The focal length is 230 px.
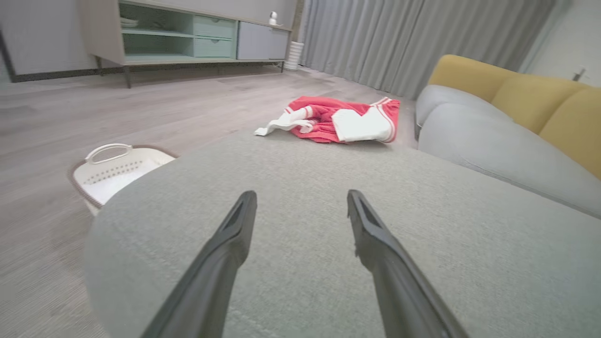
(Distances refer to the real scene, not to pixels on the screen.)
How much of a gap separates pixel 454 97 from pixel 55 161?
2.282 metres

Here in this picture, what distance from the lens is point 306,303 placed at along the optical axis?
184 millimetres

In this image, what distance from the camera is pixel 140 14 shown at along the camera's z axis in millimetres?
1499

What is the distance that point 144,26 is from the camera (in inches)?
61.06

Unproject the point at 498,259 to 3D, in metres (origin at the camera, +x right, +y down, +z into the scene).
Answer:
(0.209, 0.085, 0.235)

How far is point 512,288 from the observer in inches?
8.30

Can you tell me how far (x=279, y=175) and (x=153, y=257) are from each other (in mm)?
160

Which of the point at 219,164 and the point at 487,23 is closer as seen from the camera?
the point at 219,164

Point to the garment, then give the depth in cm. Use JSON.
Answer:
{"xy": [338, 120], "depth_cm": 41.4}

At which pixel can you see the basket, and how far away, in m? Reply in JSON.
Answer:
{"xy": [112, 169], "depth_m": 0.650}

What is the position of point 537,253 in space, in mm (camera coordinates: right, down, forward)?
(273, 86, 251)

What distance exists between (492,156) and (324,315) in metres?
0.728

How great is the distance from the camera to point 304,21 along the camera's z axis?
3.530 meters

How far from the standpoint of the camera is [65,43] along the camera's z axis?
133.5cm

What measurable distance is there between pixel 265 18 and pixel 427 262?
3325mm

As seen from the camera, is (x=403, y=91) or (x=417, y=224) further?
(x=403, y=91)

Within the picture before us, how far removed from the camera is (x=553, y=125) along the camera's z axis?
1.223 metres

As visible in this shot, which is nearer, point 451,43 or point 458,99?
point 458,99

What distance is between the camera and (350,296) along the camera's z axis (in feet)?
0.624
